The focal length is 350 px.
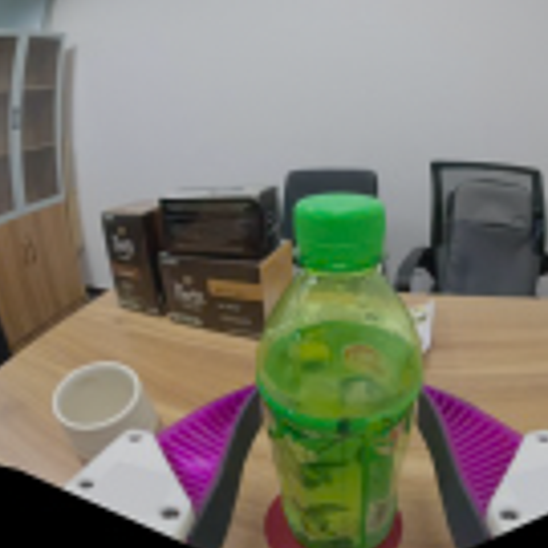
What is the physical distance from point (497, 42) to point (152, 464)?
1.691m

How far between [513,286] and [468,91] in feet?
2.878

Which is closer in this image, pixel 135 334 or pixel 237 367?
pixel 237 367

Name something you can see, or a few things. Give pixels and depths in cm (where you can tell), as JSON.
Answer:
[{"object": "green-capped plastic bottle", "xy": [343, 387], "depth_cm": 10.5}, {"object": "wooden cabinet", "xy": [22, 172]}, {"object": "round red coaster", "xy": [286, 545], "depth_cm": 17.1}, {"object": "white cup", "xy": [95, 407], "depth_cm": 24.2}]

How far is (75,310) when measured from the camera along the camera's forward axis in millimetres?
2200

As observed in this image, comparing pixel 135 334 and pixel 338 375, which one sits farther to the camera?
pixel 135 334

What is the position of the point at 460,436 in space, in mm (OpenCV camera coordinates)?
(59, 56, 97)

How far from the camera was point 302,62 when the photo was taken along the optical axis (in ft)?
4.497

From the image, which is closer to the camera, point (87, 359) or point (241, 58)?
point (87, 359)

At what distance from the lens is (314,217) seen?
4.10 inches

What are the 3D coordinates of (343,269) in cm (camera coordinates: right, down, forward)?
(2.1, -0.1, 10.6)

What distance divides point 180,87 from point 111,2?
96.3cm

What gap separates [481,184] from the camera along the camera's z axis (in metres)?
0.908

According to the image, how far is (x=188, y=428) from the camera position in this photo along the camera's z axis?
11.3cm

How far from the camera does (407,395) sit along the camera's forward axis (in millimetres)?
111

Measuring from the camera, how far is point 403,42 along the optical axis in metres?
1.188

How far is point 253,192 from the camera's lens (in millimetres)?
367

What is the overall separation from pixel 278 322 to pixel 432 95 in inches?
58.93
